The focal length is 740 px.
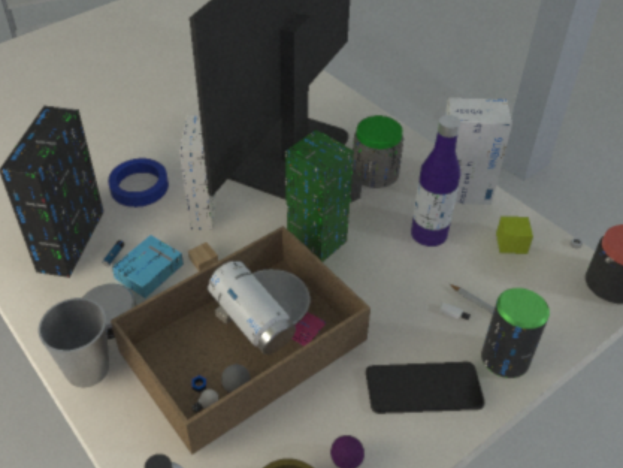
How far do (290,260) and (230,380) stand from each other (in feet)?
0.802

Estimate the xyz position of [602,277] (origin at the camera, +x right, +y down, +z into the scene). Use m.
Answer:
(0.423, 0.062, 1.124)

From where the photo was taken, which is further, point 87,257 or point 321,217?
point 87,257

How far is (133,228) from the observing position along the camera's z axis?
48.72 inches

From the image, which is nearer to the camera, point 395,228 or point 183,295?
point 183,295

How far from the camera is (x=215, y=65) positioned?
101.1 centimetres

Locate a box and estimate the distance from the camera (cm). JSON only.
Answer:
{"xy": [480, 145], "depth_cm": 119.9}

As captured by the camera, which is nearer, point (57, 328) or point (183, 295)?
point (57, 328)

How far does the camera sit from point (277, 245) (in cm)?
115.6

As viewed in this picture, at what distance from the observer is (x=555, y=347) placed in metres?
1.091

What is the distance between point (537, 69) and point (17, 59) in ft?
4.345

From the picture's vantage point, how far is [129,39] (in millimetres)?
1650

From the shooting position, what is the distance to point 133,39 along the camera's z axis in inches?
64.98

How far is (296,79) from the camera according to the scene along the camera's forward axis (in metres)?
1.220

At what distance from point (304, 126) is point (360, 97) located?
0.746 feet

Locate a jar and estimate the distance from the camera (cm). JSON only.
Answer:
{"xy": [378, 151], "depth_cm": 125.2}

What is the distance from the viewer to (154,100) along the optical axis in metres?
1.489

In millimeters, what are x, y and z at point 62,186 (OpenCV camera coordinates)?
(-373, -71, 1083)

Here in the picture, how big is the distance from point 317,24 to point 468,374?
0.641m
